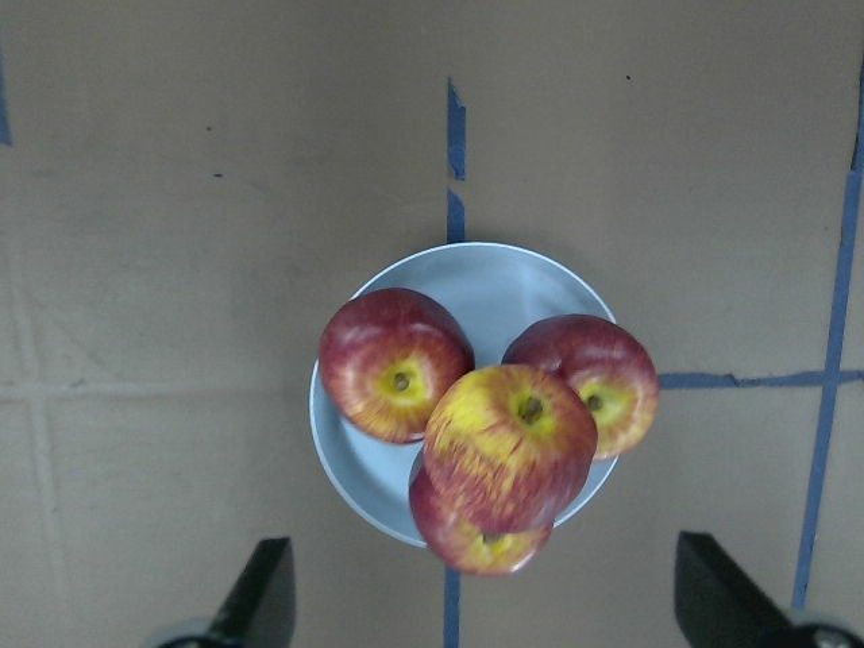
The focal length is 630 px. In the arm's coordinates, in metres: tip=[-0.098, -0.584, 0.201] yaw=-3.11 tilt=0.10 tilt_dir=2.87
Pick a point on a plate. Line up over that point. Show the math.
Plate: pixel (500, 278)
Where the gripper would land: (443, 441)
Gap right in the picture ≈ 0.044 m
Gap up in the picture ≈ 0.058 m
Picture right, in the arm's axes = (cos(yaw), sin(yaw)) = (cos(-3.11), sin(-3.11)) = (-1.000, -0.032)
Picture up, in the arm's axes = (-sin(yaw), cos(yaw)) = (0.032, -1.000)
Move = gap right × picture right + gap up × picture up = 0.044 × (-1.000, -0.032) + 0.058 × (0.032, -1.000) = (-0.042, -0.059) m
Target = tip + move = (-0.098, -0.584) + (-0.042, -0.059) = (-0.140, -0.643) m
Distance to move = √((-0.042)² + (-0.059)²) = 0.072 m
Lined up before moving (within 0.02 m)? 0.072 ≥ 0.02, so no
